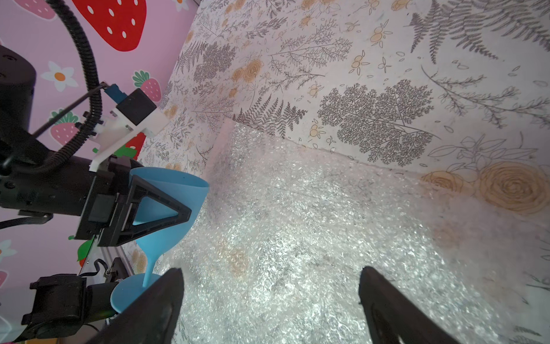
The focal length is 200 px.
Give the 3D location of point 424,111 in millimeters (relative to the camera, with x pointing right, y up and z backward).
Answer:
(150, 57, -202)

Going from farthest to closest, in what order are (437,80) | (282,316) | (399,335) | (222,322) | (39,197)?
1. (222,322)
2. (282,316)
3. (437,80)
4. (39,197)
5. (399,335)

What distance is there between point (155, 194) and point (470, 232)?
0.28 m

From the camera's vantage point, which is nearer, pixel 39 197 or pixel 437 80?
pixel 39 197

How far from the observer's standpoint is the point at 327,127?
0.26 metres

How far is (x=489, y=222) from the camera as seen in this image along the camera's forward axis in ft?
0.52

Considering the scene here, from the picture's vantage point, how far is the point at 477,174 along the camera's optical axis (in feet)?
0.56

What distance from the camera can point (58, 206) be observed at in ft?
0.56

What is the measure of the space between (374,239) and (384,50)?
0.678 ft

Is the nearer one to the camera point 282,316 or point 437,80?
point 437,80

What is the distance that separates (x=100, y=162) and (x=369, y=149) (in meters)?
0.27

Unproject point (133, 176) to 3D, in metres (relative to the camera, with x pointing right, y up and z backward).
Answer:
(-0.133, -0.004, -0.180)

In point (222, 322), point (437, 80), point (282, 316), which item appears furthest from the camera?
point (222, 322)

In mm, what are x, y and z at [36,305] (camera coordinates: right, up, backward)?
(-383, -200, -306)

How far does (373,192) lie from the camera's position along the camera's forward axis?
209mm

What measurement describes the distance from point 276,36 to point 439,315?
41.4 centimetres

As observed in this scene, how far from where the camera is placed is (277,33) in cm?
36.1

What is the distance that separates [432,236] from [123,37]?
798 millimetres

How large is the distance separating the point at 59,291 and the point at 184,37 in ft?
2.33

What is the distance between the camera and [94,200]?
0.17 meters

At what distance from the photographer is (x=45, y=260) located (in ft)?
1.83

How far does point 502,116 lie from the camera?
0.17m
